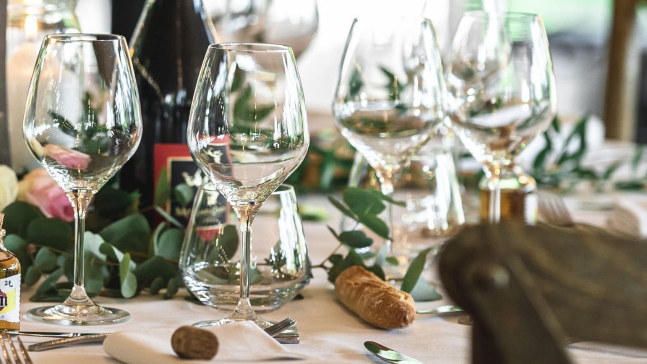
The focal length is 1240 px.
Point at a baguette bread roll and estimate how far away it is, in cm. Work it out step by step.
Position in the image: (375, 299)
Opposite edges: (337, 277), (412, 321)
Apparent size = sqrt((412 - 337)^2 + (321 - 277)^2) = 87 px
Physical size ≈ 6.9 cm
Distance from the camera = focal length * physical size / apparent size = 1240 * 6.9 / 87 = 98.3 cm
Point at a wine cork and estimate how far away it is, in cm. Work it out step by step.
Position in the image: (194, 343)
Opposite edges: (171, 339), (217, 348)
Apparent size = sqrt((217 - 171)^2 + (348 - 339)^2) = 47 px
Physical size ≈ 3.1 cm
Distance from the camera = focal length * physical size / apparent size = 1240 * 3.1 / 47 = 81.8 cm
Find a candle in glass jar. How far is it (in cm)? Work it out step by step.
Position in the image: (19, 94)
Opposite edges: (17, 171), (28, 15)
Apparent size = sqrt((28 - 17)^2 + (171 - 15)^2) = 156 px
Physical size ≈ 15.2 cm
Distance from the camera = focal length * physical size / apparent size = 1240 * 15.2 / 156 = 120.8 cm
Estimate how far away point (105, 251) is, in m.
1.040
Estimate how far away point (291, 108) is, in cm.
90.7
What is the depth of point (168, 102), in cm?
124.5
